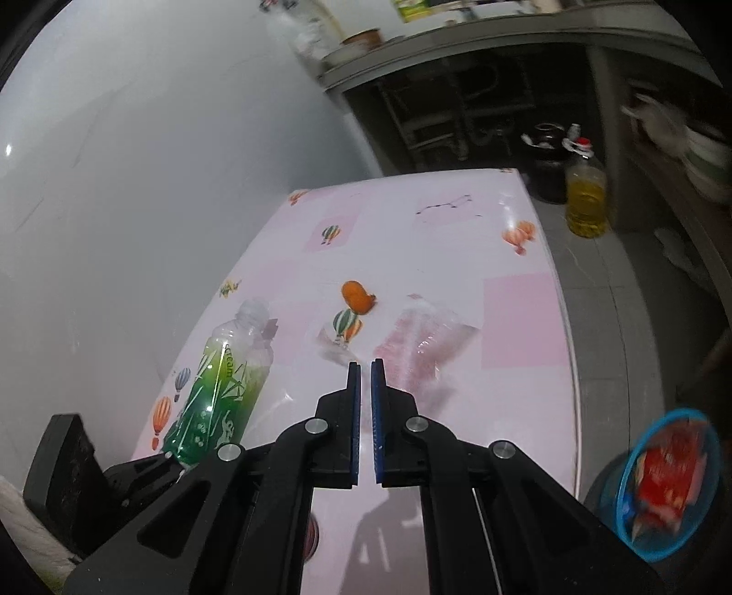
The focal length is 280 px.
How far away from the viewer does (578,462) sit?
0.396 ft

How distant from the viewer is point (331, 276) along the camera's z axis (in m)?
0.382

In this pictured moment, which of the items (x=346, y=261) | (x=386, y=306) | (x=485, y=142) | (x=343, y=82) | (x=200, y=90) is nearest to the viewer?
(x=386, y=306)

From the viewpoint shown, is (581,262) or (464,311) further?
(581,262)

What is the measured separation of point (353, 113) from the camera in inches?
39.49

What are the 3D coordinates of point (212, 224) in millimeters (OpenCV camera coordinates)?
(-339, -175, 550)

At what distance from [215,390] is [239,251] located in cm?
45.9

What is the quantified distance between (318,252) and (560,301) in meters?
0.350

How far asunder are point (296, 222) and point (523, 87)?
1.182 m

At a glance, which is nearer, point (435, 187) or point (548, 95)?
point (435, 187)

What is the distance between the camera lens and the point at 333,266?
39.5 centimetres

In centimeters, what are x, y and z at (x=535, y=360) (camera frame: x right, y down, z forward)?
(13.3, 4.5, 18.5)

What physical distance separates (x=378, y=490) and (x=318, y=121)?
108.8cm

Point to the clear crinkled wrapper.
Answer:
[423, 341]

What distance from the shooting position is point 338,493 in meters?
0.184

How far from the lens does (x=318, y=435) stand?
0.072 meters

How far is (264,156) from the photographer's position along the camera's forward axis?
0.677m

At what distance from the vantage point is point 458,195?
381 millimetres
